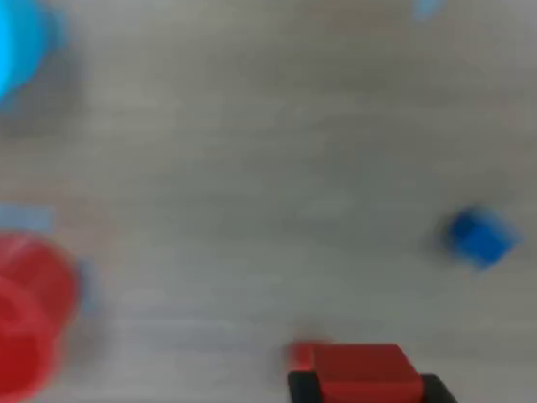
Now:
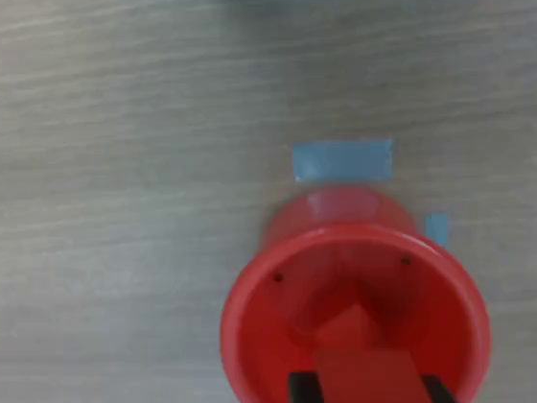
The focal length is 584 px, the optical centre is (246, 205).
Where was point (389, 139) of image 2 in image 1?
[51, 209]
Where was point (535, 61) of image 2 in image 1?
[139, 175]
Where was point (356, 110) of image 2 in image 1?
[28, 188]
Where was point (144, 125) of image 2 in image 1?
out of view
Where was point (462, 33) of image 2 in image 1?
[93, 151]
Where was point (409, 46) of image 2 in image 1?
[60, 153]
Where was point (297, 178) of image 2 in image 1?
out of view
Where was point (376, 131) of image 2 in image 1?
[42, 203]
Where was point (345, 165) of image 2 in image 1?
[22, 222]
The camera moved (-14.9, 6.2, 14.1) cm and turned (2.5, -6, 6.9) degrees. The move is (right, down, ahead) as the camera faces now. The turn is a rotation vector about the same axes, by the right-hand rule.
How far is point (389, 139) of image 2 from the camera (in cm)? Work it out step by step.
Match in image 1: (51, 209)
Lens distortion: small
Without the rotation = (51, 209) rotated by (-2.5, 6, -6.9) degrees = (120, 253)
Disparity in x = 120 - 389 = -269 px
Pixels from centre = 120 - 246 = -126 px
Depth = (focal length * move right - pixels from centre * move ahead) / disparity = (584 * (-14.9) - (-126) * 14.1) / (-269) = (-8701.6 - (-1776.6)) / (-269) = -6925 / (-269) = 25.7 cm
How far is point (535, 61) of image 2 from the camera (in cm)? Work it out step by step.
Match in image 1: (139, 175)
Lens distortion: small
Without the rotation = (139, 175) rotated by (-2.5, 6, -6.9) degrees = (200, 210)
Disparity in x = 200 - 535 = -335 px
Pixels from centre = 200 - 246 = -46 px
Depth = (focal length * move right - pixels from centre * move ahead) / disparity = (584 * (-14.9) - (-46) * 14.1) / (-335) = (-8701.6 - (-648.6)) / (-335) = -8053 / (-335) = 24.0 cm
